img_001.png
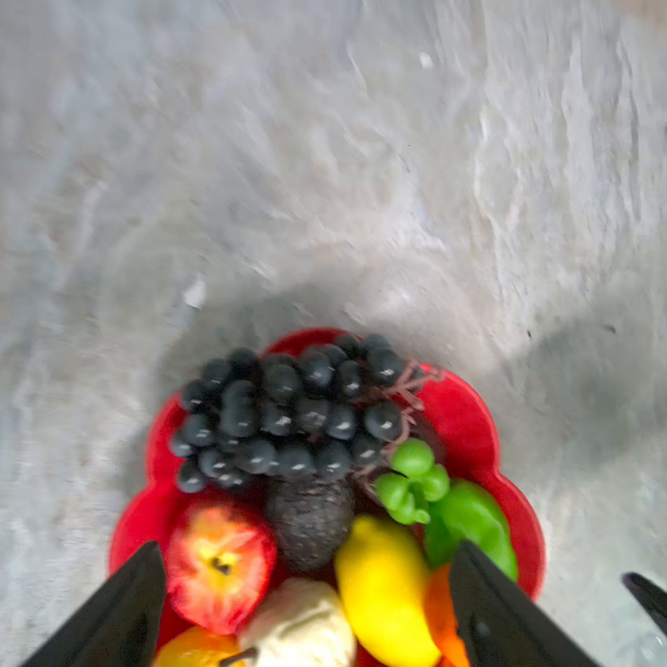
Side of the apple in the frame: left.
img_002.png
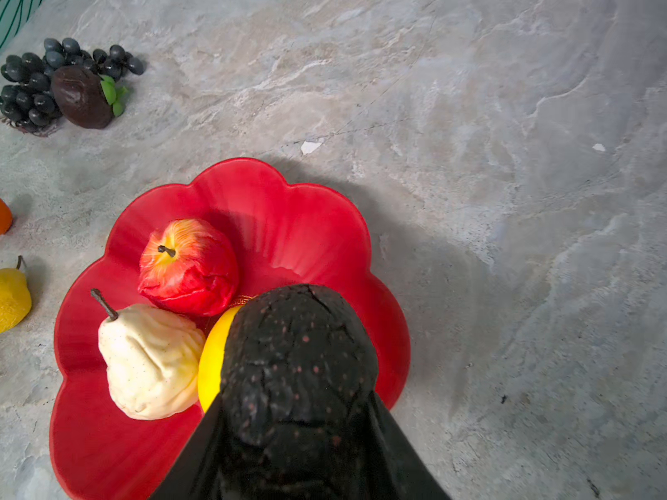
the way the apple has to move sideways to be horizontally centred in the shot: right.
